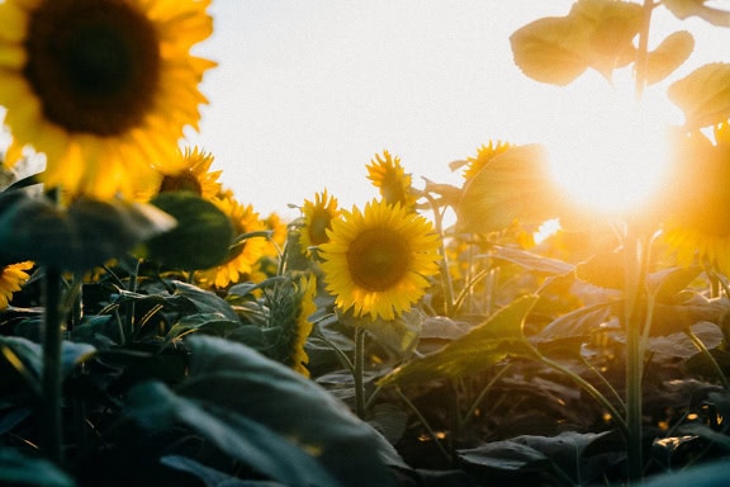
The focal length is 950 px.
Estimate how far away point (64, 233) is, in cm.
83.8
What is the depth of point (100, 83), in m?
0.941
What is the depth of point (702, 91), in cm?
115.6
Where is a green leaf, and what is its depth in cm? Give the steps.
Pixel: (472, 348)
Edges: (382, 383), (537, 298)
Size in the image = sqrt((537 - 382)^2 + (383 - 298)^2) = 177 px
Actual size: about 20.3 cm
Depth = focal length * actual size / size in the image = 950 * 20.3 / 177 = 109.0 cm
